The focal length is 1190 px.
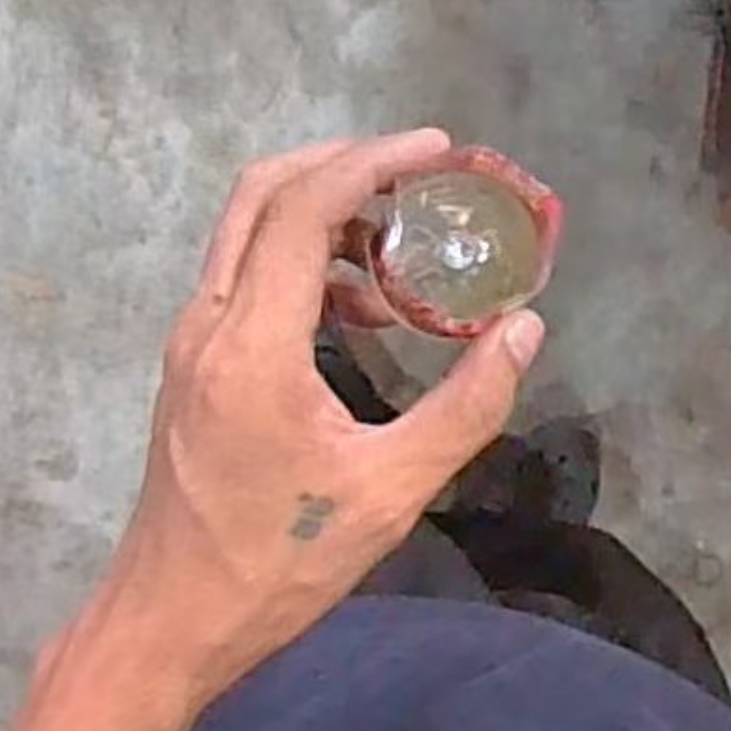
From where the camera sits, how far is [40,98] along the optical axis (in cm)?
128.7

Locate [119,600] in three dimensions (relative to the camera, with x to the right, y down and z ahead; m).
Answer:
(-0.064, 0.061, 0.329)

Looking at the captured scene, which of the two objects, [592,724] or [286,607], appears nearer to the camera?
[286,607]

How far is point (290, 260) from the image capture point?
31.4 centimetres

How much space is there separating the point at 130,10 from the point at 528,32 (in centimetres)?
43.0

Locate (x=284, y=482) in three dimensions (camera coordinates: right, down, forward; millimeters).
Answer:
(-20, 30, 314)

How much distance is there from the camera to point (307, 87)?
1275mm

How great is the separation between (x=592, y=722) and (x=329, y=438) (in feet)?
0.590

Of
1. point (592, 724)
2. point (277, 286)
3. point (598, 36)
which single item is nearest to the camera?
point (277, 286)

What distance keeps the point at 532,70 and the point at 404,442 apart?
1.007m

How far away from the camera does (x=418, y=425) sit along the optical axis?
0.325m

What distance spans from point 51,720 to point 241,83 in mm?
1036

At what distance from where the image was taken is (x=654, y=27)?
1231mm

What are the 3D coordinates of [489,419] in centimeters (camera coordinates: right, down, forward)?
(3.4, 1.5, 33.1)

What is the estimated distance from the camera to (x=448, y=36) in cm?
126.0

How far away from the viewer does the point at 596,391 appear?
1.266m

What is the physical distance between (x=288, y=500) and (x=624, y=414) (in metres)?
0.997

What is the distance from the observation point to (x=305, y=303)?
0.314m

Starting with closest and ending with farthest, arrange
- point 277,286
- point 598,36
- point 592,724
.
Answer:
point 277,286 → point 592,724 → point 598,36

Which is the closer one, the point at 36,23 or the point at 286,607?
the point at 286,607

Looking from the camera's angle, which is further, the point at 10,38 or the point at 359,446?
the point at 10,38

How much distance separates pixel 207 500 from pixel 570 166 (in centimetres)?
100.7

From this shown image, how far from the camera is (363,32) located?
1.266 metres
